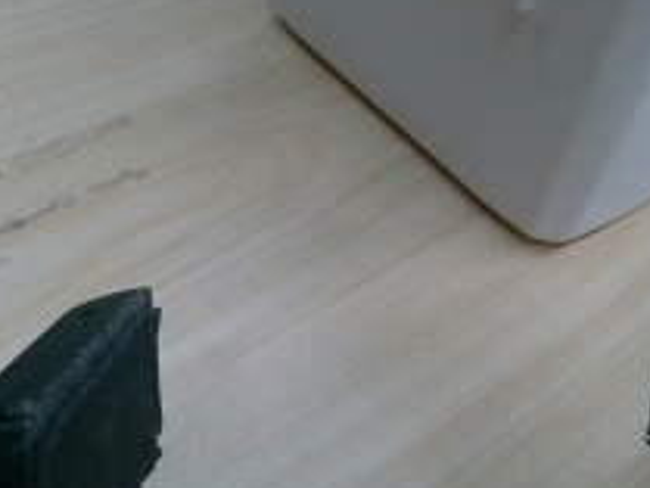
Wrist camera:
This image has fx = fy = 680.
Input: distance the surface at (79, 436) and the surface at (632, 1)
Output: 0.130 metres.
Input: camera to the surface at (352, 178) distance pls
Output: 0.215 metres.
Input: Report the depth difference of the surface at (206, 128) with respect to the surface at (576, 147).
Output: 0.063 metres.
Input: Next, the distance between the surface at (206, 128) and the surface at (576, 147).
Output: 0.120 metres.
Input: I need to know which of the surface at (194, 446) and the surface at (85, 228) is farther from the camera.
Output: The surface at (85, 228).
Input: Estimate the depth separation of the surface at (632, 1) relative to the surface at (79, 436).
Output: 0.064 metres.
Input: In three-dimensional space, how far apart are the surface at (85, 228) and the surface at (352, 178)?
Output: 0.082 metres.
